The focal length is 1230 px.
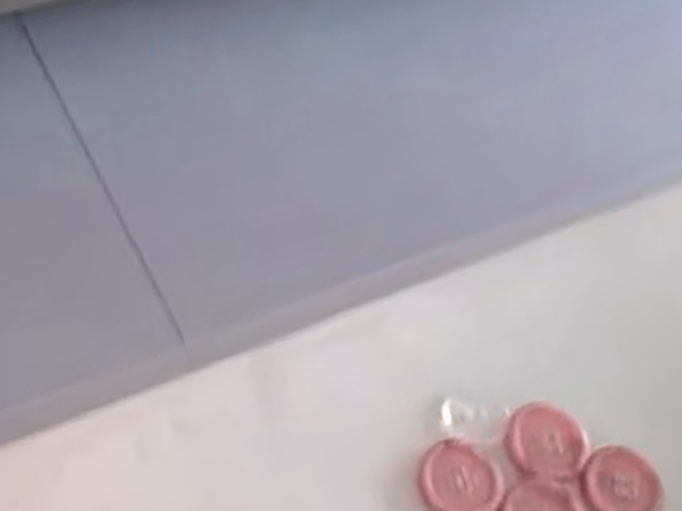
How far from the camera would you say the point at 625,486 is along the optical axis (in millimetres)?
386

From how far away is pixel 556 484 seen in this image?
38.2 cm

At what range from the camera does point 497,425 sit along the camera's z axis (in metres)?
0.384

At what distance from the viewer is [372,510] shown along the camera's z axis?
0.362 meters

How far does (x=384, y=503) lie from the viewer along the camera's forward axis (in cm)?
36.5
